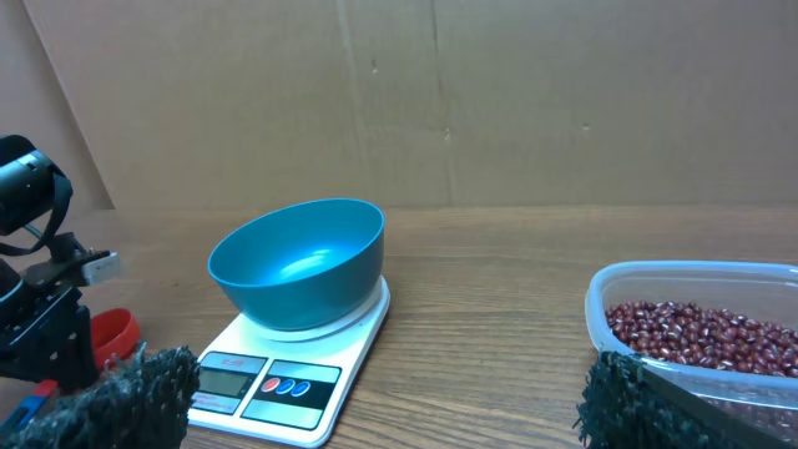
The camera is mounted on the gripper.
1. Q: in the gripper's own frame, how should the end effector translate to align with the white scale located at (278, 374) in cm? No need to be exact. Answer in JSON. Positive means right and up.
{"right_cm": -10, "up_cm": -19}
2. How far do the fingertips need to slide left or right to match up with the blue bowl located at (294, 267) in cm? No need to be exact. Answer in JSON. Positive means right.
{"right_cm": -12}
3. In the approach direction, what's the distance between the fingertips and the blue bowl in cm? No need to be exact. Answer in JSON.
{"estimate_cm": 32}
